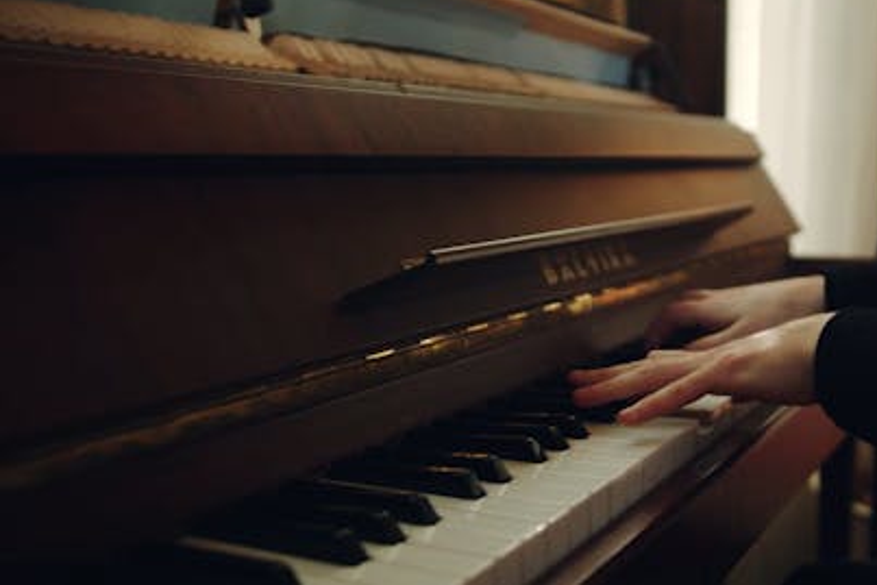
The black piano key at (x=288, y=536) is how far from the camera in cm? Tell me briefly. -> Somewhere near 76.5 centimetres.
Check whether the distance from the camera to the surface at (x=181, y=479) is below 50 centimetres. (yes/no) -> no
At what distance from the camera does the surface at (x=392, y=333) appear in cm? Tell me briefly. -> Somewhere near 92.5 centimetres.
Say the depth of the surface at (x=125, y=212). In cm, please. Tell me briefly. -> 81.3 centimetres, roughly.
